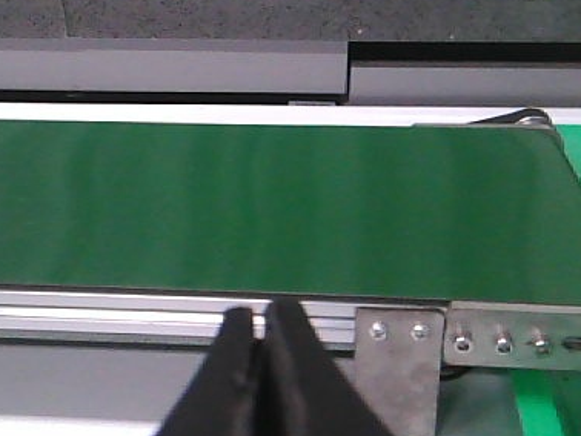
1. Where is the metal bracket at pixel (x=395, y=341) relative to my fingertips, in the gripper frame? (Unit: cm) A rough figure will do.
Right: 5 cm / down: 9 cm / forward: 14 cm
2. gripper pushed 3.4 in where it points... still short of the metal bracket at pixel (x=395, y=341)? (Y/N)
Y
